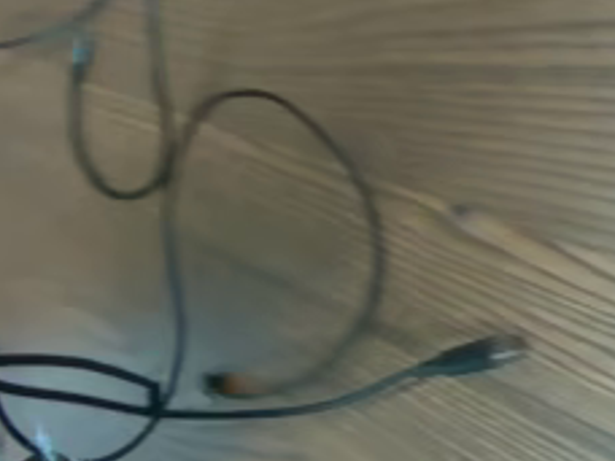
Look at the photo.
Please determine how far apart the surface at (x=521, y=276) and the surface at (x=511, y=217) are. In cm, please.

Roughly 3 cm.

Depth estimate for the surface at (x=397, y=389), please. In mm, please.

Approximately 463 mm.

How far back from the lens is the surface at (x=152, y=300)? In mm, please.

About 620 mm.

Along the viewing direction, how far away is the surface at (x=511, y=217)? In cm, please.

42 cm, roughly.

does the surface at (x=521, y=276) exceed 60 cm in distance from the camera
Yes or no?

No

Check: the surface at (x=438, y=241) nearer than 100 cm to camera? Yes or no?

Yes

